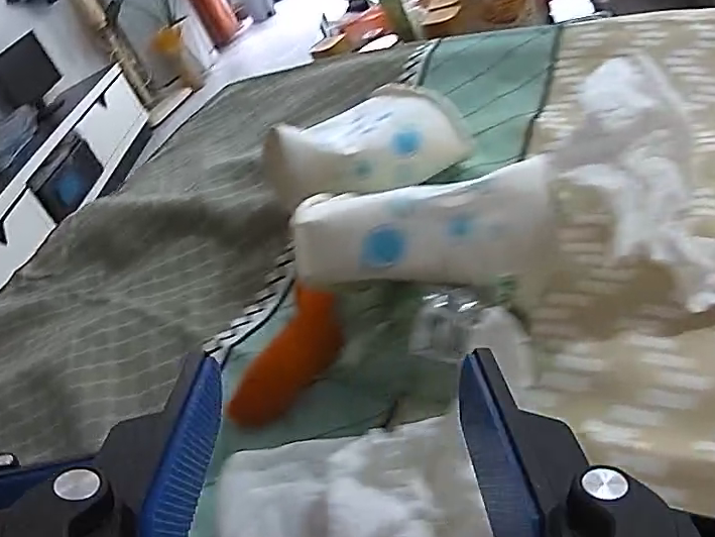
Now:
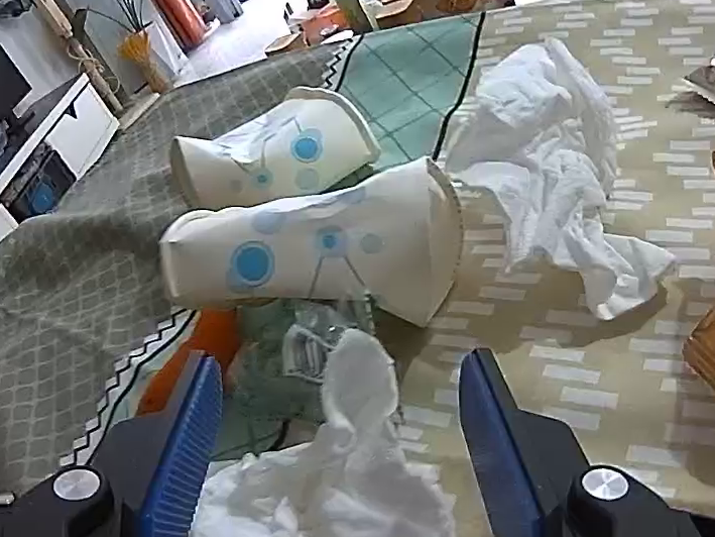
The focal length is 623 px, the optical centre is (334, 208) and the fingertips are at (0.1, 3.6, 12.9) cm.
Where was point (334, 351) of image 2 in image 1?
[474, 329]
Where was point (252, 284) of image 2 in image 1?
[384, 265]
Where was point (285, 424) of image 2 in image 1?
[395, 403]
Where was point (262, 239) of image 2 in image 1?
[396, 223]
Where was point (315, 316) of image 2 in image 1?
[444, 299]
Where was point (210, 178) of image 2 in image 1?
[312, 166]
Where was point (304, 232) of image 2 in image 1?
[435, 219]
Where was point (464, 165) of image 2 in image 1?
[569, 166]
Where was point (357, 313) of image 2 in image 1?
[488, 296]
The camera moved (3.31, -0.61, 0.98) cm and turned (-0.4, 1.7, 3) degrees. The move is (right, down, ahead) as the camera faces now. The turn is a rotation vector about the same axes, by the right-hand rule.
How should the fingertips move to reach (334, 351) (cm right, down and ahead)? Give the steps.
Same point in image 1: (474, 329)
Lens distortion: small
Without the rotation = (474, 329) rotated by (0.4, -1.7, -3) degrees = (461, 317)
Shift in x = 461 − 334 = 127 px
Pixels from centre = 461 − 334 = 127 px
Depth = (focal length × move right − pixels from centre × move ahead) ÷ shift = (623 × 3.31 − 127 × 0.98) ÷ 127 = (2062.13 − 124.46) ÷ 127 = 1937.67 ÷ 127 = 15.3 cm
Right of the camera = (x − centre x) × depth ÷ focal length = (334 − 334) × 15.3 ÷ 623 = 0.0 cm
Down from the camera = (y − centre y) × depth ÷ focal length = (351 − 208) × 15.3 ÷ 623 = 3.5 cm
Offset = (right, down, depth) − fingertips = (0.0, 3.5, 15.3) − (0.1, 3.6, 12.9) = (-0.1, -0.1, 2.4) cm
Between the fingers? no
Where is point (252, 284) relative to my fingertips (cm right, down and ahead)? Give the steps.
Same point in image 1: (384, 265)
Lens distortion: small
Without the rotation = (384, 265) rotated by (0.4, -1.7, -3) degrees = (368, 258)
Shift in x = 368 − 252 = 116 px
Pixels from centre = 368 − 334 = 34 px
Depth = (focal length × move right − pixels from centre × move ahead) ÷ shift = (623 × 3.31 − 34 × 0.98) ÷ 116 = (2062.13 − 33.32) ÷ 116 = 2028.81 ÷ 116 = 17.5 cm
Right of the camera = (x − centre x) × depth ÷ focal length = (252 − 334) × 17.5 ÷ 623 = -2.3 cm
Down from the camera = (y − centre y) × depth ÷ focal length = (284 − 208) × 17.5 ÷ 623 = 2.1 cm
Offset = (right, down, depth) − fingertips = (-2.3, 2.1, 17.5) − (0.1, 3.6, 12.9) = (-2.4, -1.5, 4.6) cm
Between the fingers? no
